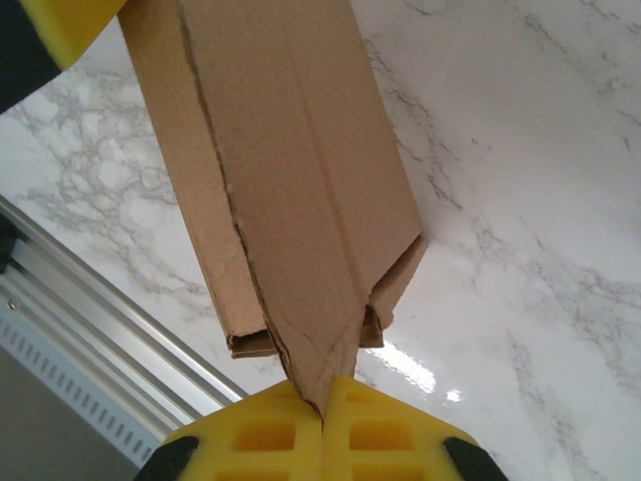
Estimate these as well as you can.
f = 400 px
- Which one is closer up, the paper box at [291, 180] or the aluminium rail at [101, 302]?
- The paper box, I think.
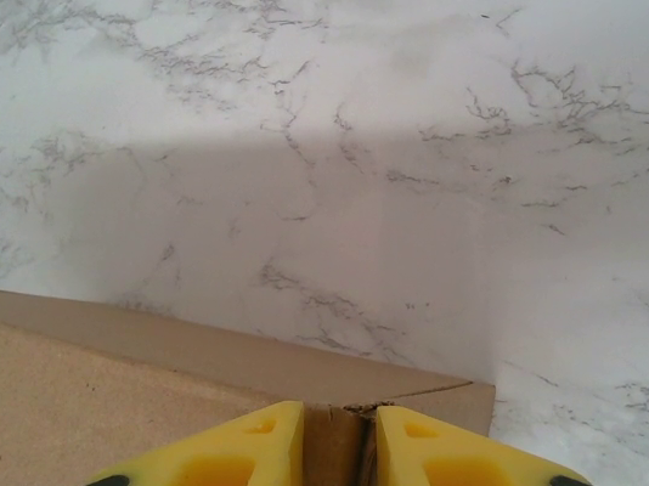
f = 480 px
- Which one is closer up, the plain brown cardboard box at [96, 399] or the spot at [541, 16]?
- The plain brown cardboard box at [96, 399], I think.
